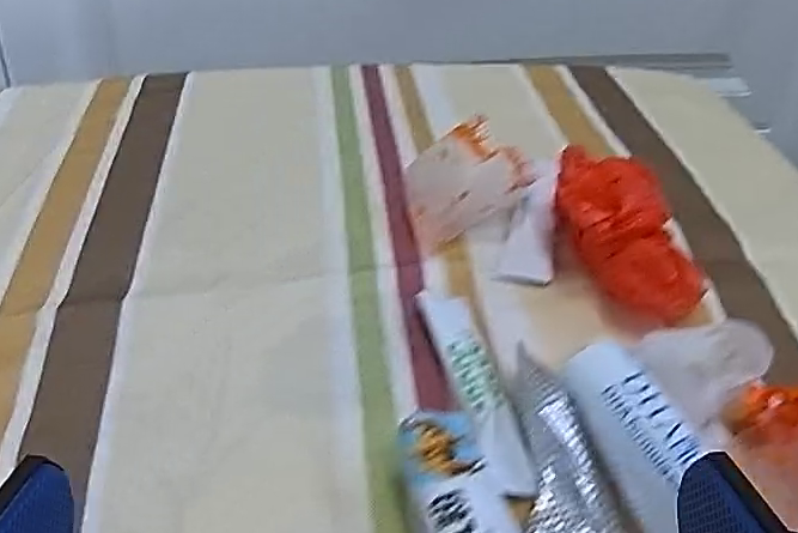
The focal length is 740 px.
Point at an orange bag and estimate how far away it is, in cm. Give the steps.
Position in the image: (611, 211)
Edges: (578, 257), (668, 212)
Size in pixels = sqrt((668 - 578)**2 + (257 - 212)**2) = 101 px
Real size ~ 4.2 cm
Distance from the camera = focal length * real size / size in pixels = 740 * 4.2 / 101 = 30.8 cm
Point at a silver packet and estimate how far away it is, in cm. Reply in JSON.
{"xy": [571, 530], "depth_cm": 21.5}
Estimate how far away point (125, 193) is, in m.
0.369
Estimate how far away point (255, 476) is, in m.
0.240
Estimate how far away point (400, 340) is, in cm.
28.9
